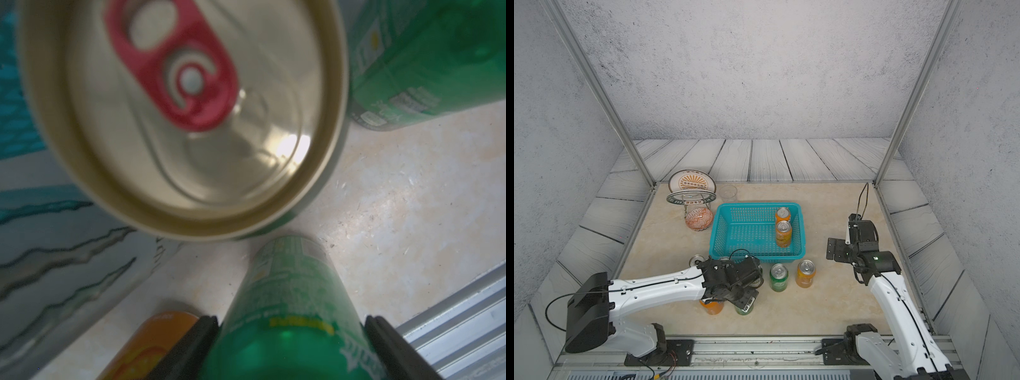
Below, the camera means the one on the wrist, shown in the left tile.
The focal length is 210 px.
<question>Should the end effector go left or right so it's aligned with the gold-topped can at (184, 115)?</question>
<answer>Left, I think.</answer>
